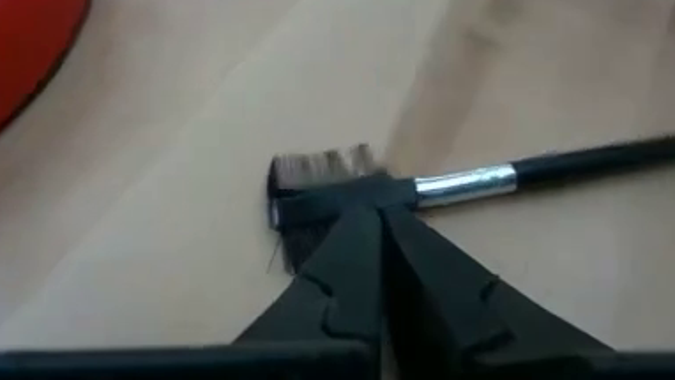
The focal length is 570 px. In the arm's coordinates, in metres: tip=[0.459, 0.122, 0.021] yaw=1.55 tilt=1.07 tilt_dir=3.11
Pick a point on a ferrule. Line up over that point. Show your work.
Ferrule: at (467, 184)
Where the gripper would land: (386, 240)
Offset right in the picture ≈ 0.017 m
Offset up in the picture ≈ 0.010 m
Picture right, in the arm's axes = (cos(yaw), sin(yaw)) = (cos(1.55), sin(1.55)) = (0.021, 1.000)
Picture up, in the arm's axes = (-sin(yaw), cos(yaw)) = (-1.000, 0.021)
Move = offset right * picture right + offset up * picture up = 0.017 * (0.021, 1.000) + 0.010 * (-1.000, 0.021) = (-0.010, 0.017) m
Target = tip + move = (0.459, 0.122) + (-0.010, 0.017) = (0.449, 0.139) m
Length of the move = sqrt((-0.010)^2 + 0.017^2) = 0.01972 m
Lined up already (within 0.02 m)? 0.01972 < 0.02, so yes
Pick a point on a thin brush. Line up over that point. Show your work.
Thin brush: at (596, 158)
Where the gripper would land: (386, 240)
Offset right in the picture ≈ 0.046 m
Offset up in the picture ≈ 0.017 m
Picture right, in the arm's axes = (cos(yaw), sin(yaw)) = (cos(1.55), sin(1.55)) = (0.021, 1.000)
Picture up, in the arm's axes = (-sin(yaw), cos(yaw)) = (-1.000, 0.021)
Move = offset right * picture right + offset up * picture up = 0.046 * (0.021, 1.000) + 0.017 * (-1.000, 0.021) = (-0.016, 0.046) m
Target = tip + move = (0.459, 0.122) + (-0.016, 0.046) = (0.443, 0.168) m
Length of the move = sqrt((-0.016)^2 + 0.046^2) = 0.049 m
Lined up already (within 0.02 m)? 0.049 >= 0.02, so no
